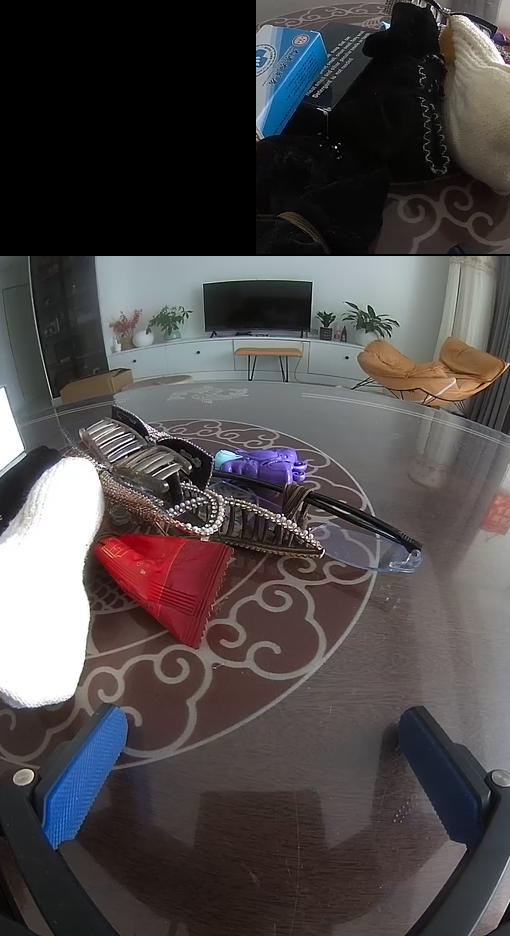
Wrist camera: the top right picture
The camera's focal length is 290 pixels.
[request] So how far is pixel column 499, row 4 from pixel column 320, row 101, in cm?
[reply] Around 43.4cm.
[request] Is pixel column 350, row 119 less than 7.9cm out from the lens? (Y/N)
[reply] N
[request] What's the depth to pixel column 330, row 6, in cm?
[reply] About 37.8cm.
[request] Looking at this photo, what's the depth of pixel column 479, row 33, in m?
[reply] About 0.165m from the camera.
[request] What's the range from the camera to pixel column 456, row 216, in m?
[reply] Looks like 0.156m.
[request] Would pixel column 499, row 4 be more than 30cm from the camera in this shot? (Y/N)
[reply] Y
